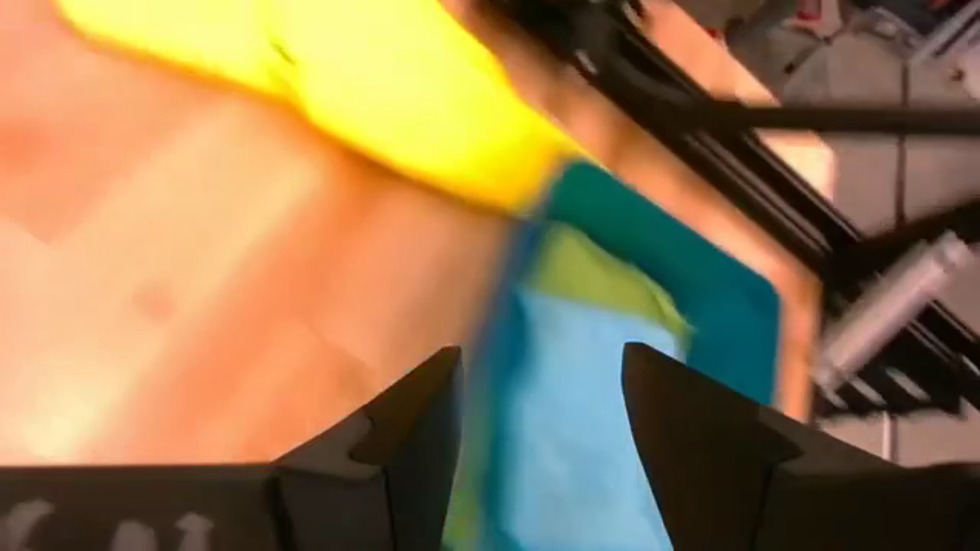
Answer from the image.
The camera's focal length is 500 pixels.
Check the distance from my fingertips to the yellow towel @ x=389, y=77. 0.244 metres
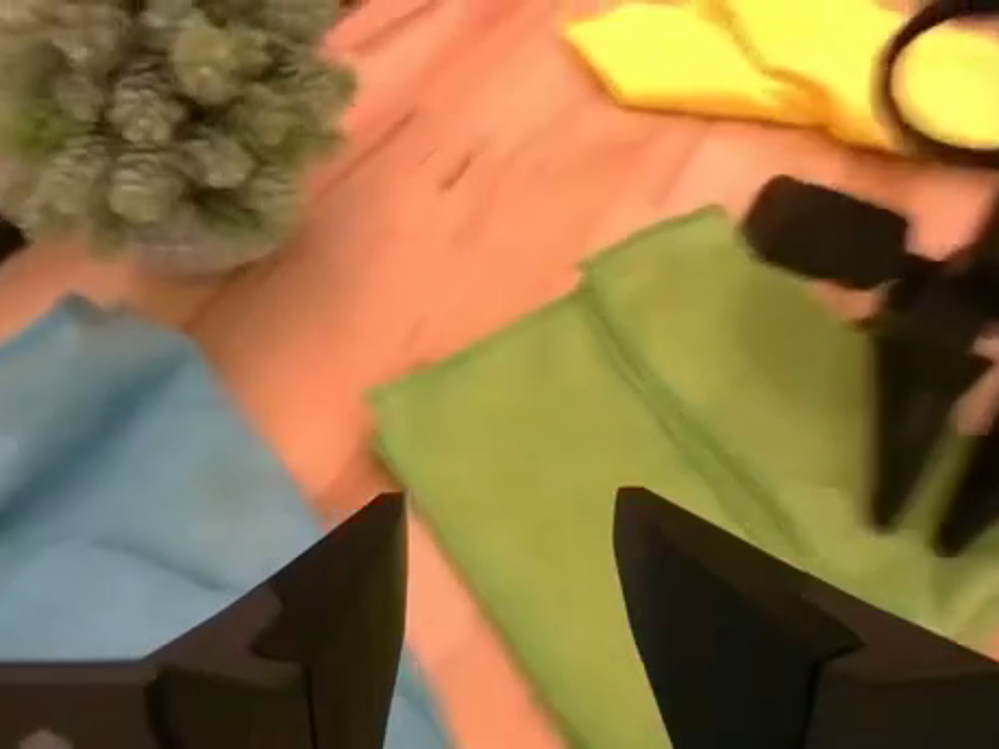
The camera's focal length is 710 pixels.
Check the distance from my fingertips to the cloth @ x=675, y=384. 0.208 metres
